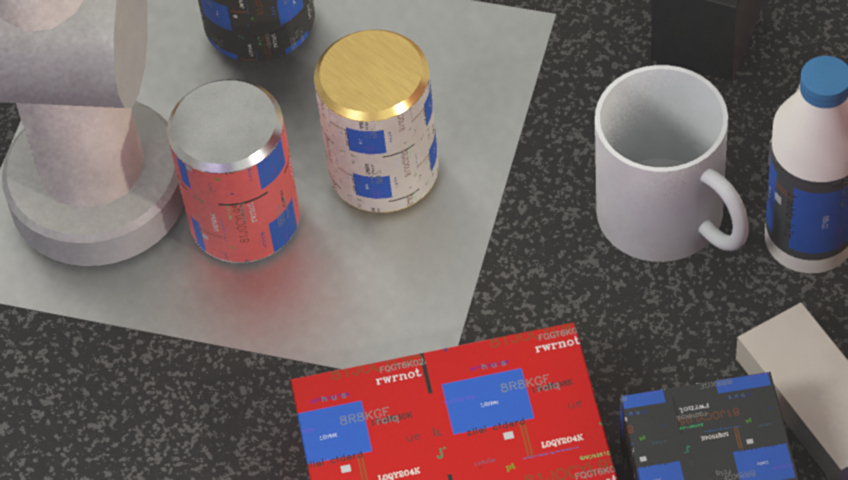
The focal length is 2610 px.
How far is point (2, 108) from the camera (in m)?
1.808
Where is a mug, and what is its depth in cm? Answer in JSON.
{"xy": [664, 136], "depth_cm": 172.2}
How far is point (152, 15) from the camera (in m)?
1.845
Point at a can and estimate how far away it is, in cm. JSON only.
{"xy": [234, 170], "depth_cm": 163.3}
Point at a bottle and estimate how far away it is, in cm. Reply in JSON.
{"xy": [810, 171], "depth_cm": 159.8}
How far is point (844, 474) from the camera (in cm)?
158.6
